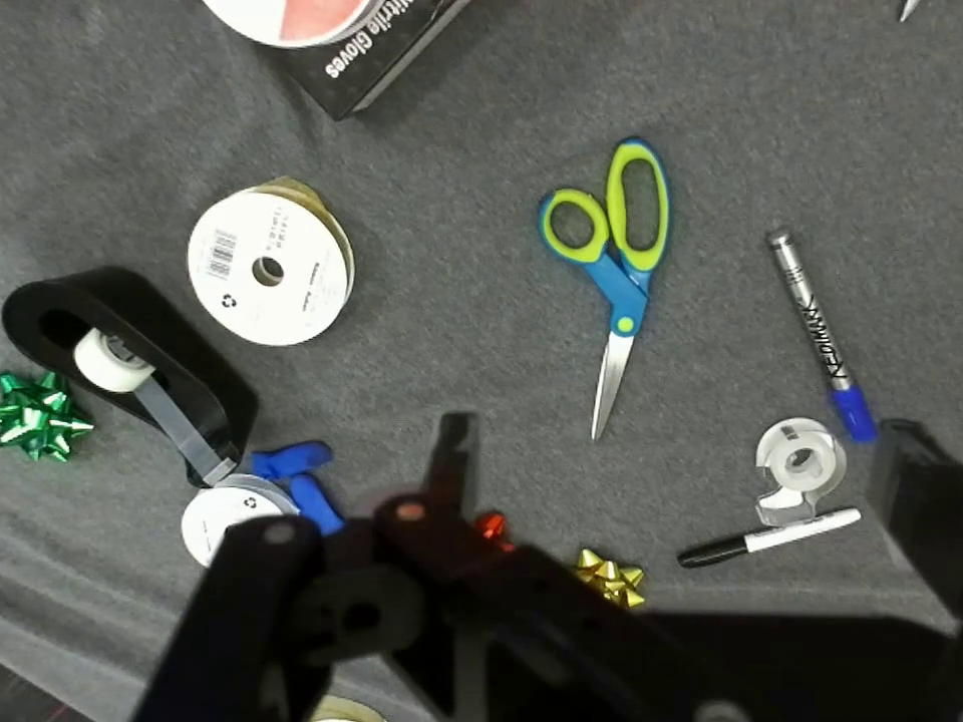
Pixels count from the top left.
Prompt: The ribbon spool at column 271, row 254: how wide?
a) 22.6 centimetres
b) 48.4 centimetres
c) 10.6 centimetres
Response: c

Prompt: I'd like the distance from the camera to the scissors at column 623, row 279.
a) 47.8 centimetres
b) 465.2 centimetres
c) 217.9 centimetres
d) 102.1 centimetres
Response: a

